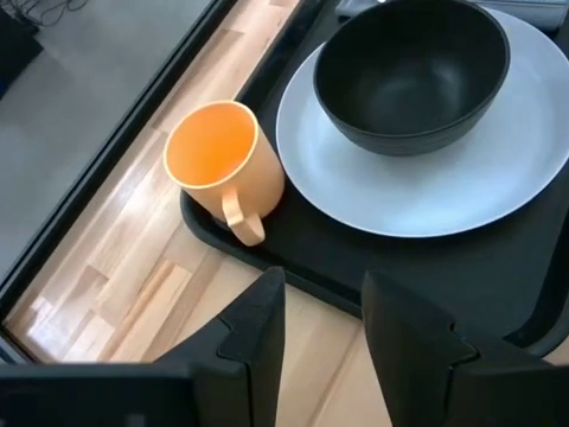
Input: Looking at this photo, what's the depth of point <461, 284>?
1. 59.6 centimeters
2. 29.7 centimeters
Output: 2
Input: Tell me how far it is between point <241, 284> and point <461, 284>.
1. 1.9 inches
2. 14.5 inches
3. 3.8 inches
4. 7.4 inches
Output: 4
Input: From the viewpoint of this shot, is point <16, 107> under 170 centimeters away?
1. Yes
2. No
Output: 2
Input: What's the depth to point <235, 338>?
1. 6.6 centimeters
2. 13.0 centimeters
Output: 1
